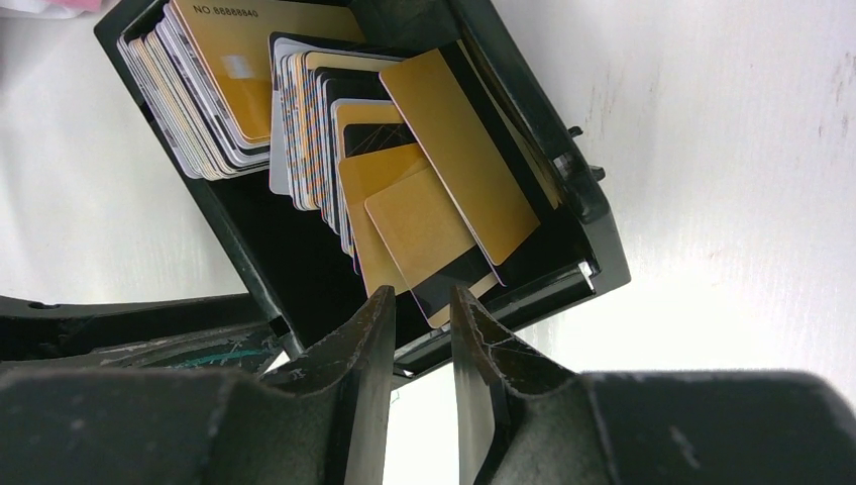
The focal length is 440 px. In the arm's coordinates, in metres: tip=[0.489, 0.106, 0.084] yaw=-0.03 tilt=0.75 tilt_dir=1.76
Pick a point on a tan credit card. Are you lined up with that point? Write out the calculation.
Tan credit card: at (423, 231)
Where the gripper would land if lowered vertically: (425, 287)
Gap right in the picture: about -0.002 m
Gap up in the picture: about 0.019 m
Picture right, in the arm's axes = (cos(yaw), sin(yaw)) = (cos(-0.03), sin(-0.03)) = (1.000, -0.030)
Picture up, in the arm's axes = (-sin(yaw), cos(yaw)) = (0.030, 1.000)
Move = gap right * picture right + gap up * picture up = -0.002 * (1.000, -0.030) + 0.019 * (0.030, 1.000) = (-0.001, 0.019) m
New position = tip + move = (0.489, 0.106) + (-0.001, 0.019) = (0.488, 0.125) m
Length of the move = sqrt((-0.001)^2 + 0.019^2) = 0.019 m
Lined up (within 0.02 m)? 0.019 < 0.02, so yes
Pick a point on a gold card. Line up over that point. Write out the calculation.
Gold card: at (438, 113)
Where the gripper would land if lowered vertically: (425, 287)
Gap right in the picture: about 0.002 m
Gap up in the picture: about 0.061 m
Picture right, in the arm's axes = (cos(yaw), sin(yaw)) = (cos(-0.03), sin(-0.03)) = (1.000, -0.030)
Picture up, in the arm's axes = (-sin(yaw), cos(yaw)) = (0.030, 1.000)
Move = gap right * picture right + gap up * picture up = 0.002 * (1.000, -0.030) + 0.061 * (0.030, 1.000) = (0.004, 0.061) m
New position = tip + move = (0.489, 0.106) + (0.004, 0.061) = (0.493, 0.167) m
Length of the move = sqrt(0.004^2 + 0.061^2) = 0.061 m
Already lined up (within 0.02 m)? 0.061 >= 0.02, so no
